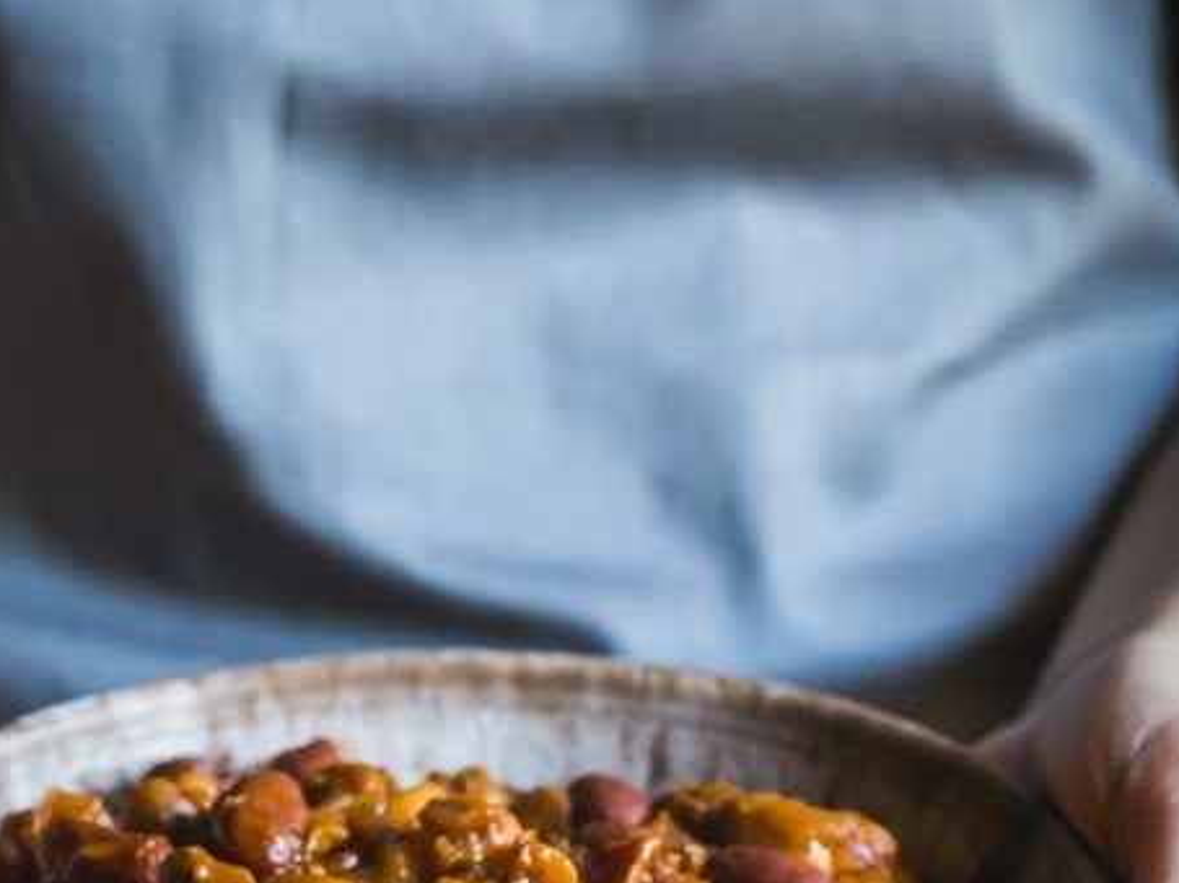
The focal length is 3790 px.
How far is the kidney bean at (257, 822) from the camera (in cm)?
68.3
